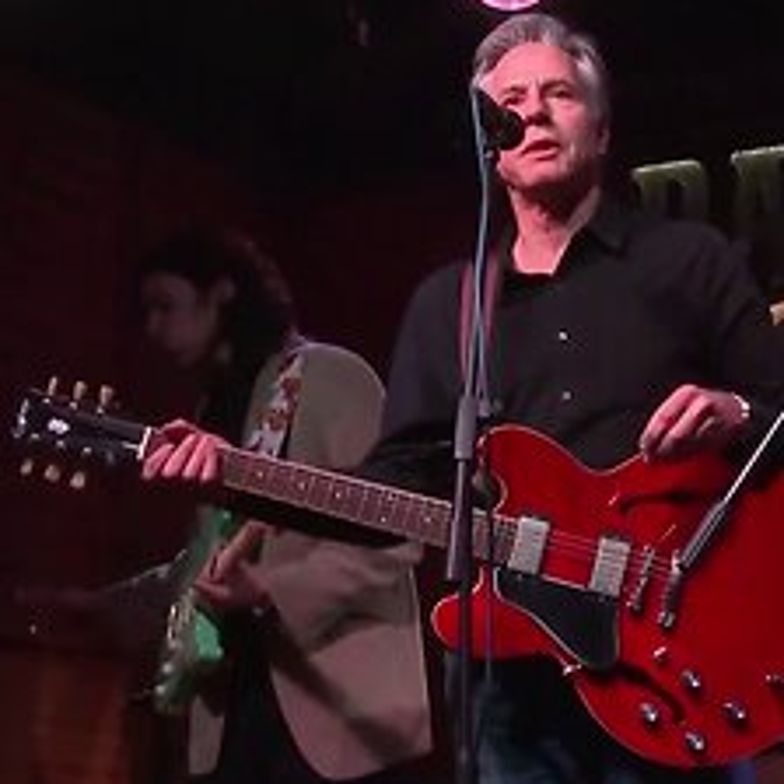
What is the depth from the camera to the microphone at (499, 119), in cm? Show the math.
Edges: (470, 95), (523, 132)
Real size across the line of sight ≈ 9.2 cm
Apparent size = √((523 − 470)² + (132 − 95)²) = 65 px
Focal length ≈ 1900 px
Distance from the camera = focal length × real size ÷ apparent size = 1900 × 9.2 ÷ 65 = 268.9 cm
